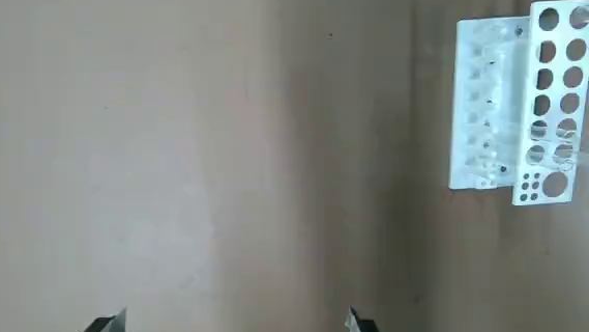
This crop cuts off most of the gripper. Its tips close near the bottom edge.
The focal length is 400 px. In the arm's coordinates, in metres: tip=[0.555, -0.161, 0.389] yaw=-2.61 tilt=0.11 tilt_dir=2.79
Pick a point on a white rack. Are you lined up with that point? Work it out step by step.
White rack: at (523, 136)
Where the gripper would land: (237, 170)
Error right in the image ~ 0.328 m
Error up in the image ~ 0.051 m
Image right, in the arm's axes = (cos(yaw), sin(yaw)) = (cos(-2.61), sin(-2.61)) = (-0.862, -0.507)
Image up, in the arm's axes = (-sin(yaw), cos(yaw)) = (0.507, -0.862)
Move = error right * image right + error up * image up = 0.328 * (-0.862, -0.507) + 0.051 * (0.507, -0.862) = (-0.257, -0.210) m
New position = tip + move = (0.555, -0.161) + (-0.257, -0.210) = (0.298, -0.371) m
Distance to move = sqrt((-0.257)**2 + (-0.210)**2) = 0.332 m
Lined up (within 0.02 m)? 0.332 >= 0.02, so no
